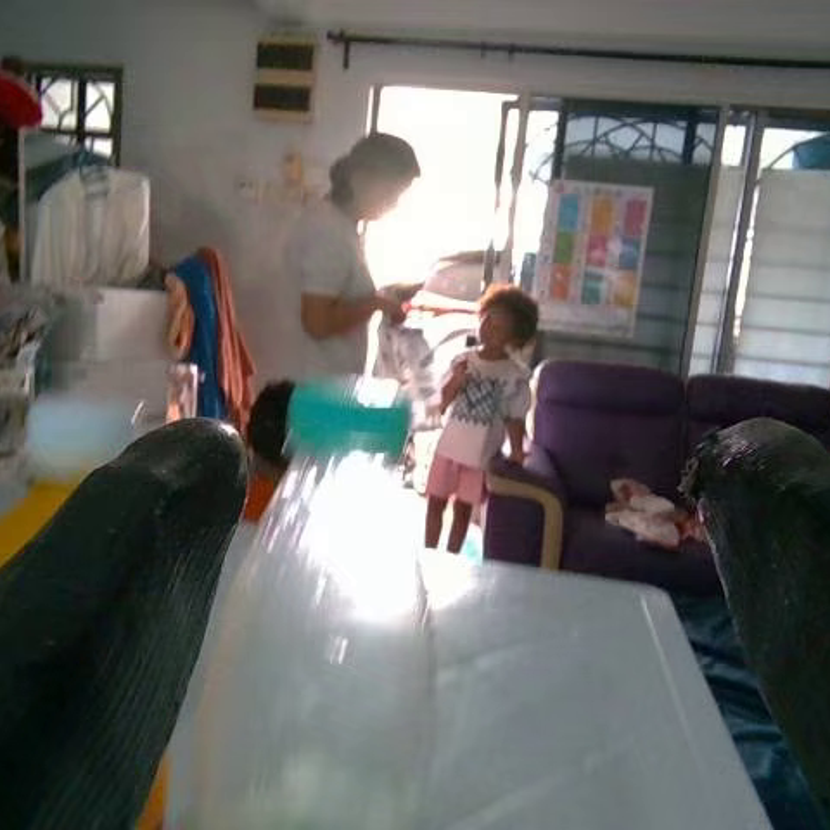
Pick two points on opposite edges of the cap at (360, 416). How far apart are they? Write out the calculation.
Real size ≈ 3.3 cm
Edge pixels: (289, 416), (410, 416)
Apparent size = 410 - 289 = 121 px
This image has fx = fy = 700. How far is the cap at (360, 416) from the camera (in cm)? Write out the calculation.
Depth = focal length * real size / apparent size = 700 * 3.3 / 121 = 19.1 cm
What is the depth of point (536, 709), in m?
0.438
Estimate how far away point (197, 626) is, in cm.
8.6
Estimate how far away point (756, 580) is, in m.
0.084
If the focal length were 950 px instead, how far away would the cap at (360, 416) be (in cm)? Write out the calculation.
Depth = focal length * real size / apparent size = 950 * 3.3 / 121 = 25.9 cm
